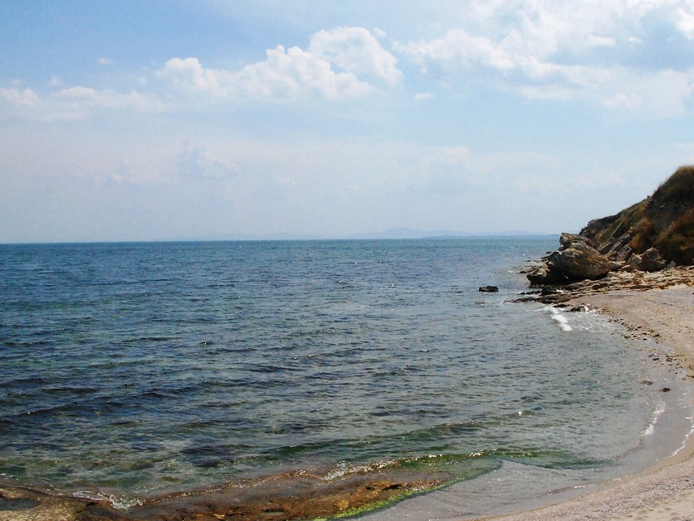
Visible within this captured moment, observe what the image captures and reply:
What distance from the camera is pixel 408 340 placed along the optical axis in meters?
28.1

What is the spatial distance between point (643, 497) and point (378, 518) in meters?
4.68

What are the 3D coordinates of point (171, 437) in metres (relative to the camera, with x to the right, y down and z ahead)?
(-4.49, 4.57, 15.40)

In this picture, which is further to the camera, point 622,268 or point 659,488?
point 622,268

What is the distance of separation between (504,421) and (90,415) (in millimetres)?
11812

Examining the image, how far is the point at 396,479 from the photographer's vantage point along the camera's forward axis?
12.3m

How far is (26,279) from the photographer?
69.1 meters

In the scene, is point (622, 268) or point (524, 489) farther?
point (622, 268)

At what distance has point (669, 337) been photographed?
898 inches

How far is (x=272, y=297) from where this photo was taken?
162 ft

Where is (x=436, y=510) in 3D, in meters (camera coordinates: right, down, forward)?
(1.68, 4.67, 10.74)

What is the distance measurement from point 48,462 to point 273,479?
543 centimetres

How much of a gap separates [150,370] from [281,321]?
41.5ft

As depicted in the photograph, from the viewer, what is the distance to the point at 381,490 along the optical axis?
11.8 m

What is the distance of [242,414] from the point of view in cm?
1724

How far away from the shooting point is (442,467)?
12857mm

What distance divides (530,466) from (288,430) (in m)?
6.43

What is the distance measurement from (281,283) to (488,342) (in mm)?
39237

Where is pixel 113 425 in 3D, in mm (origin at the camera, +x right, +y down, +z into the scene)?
(-6379, 4527, 16549)

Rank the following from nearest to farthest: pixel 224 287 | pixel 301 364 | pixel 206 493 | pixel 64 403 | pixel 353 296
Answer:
pixel 206 493, pixel 64 403, pixel 301 364, pixel 353 296, pixel 224 287

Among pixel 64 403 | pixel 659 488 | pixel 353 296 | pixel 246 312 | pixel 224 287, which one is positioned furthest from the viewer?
pixel 224 287

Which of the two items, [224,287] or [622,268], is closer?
[622,268]

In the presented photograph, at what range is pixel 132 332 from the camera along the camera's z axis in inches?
1246
